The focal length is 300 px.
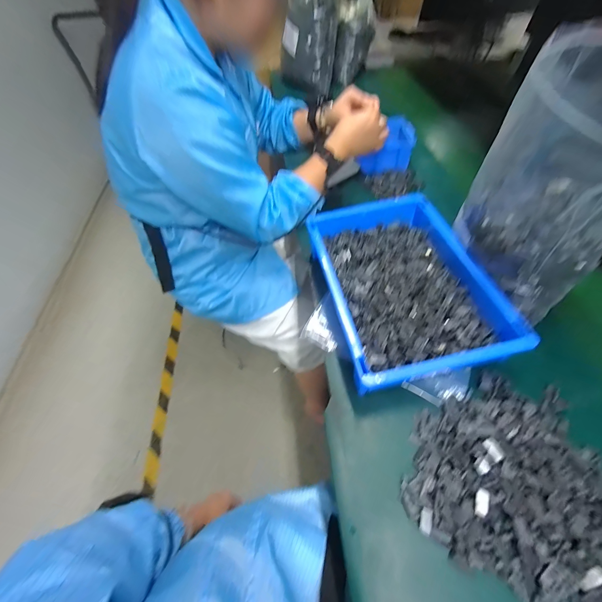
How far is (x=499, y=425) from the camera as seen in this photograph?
1.104ft

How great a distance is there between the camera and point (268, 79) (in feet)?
3.929

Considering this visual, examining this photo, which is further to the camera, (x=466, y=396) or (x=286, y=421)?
(x=286, y=421)

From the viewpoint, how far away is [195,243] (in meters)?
0.679

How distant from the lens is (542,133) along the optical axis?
0.413 m

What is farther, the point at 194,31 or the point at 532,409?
the point at 194,31

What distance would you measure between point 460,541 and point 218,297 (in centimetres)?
62.9

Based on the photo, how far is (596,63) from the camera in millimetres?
323

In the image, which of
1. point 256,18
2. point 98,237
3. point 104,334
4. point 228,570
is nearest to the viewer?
point 228,570

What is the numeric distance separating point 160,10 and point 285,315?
584mm

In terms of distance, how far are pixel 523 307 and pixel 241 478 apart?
3.232 ft

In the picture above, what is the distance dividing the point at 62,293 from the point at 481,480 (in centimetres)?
191.3

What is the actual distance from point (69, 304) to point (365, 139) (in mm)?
1686

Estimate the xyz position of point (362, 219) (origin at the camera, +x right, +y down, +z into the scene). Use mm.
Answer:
(113, -150, 544)

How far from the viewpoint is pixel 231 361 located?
1223 mm

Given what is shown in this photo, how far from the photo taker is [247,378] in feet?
3.901

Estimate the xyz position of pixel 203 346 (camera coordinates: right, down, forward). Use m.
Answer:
(-0.406, 0.188, 1.237)

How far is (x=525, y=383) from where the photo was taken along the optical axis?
0.381 m

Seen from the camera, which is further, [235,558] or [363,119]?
[363,119]

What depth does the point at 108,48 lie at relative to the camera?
19.27 inches

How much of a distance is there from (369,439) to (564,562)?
19.3 cm

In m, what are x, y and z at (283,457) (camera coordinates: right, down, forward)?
(-0.062, 0.541, 1.030)

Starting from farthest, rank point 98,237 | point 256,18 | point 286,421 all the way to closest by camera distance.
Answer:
point 98,237 > point 286,421 > point 256,18
